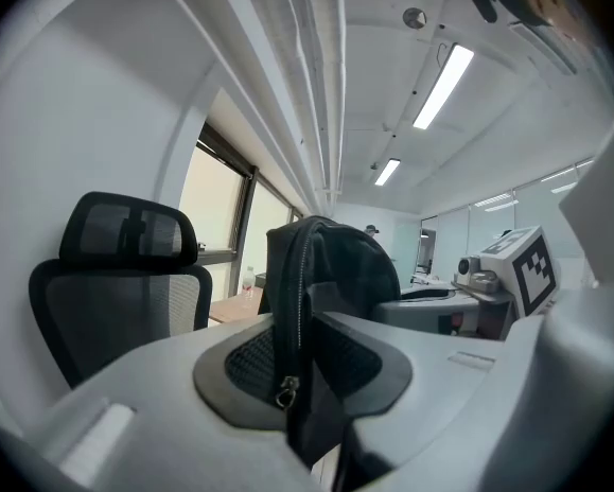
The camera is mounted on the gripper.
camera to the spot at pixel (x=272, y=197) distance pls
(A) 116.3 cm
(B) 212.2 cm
B
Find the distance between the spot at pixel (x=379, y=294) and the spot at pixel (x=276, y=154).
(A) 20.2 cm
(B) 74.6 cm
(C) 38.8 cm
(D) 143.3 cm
D
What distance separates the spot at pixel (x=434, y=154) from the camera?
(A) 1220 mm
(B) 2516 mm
B
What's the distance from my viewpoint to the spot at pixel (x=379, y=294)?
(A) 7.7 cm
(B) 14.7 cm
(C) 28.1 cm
B
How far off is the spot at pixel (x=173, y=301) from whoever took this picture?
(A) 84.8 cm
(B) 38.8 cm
B
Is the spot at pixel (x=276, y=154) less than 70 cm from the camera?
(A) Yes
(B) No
B
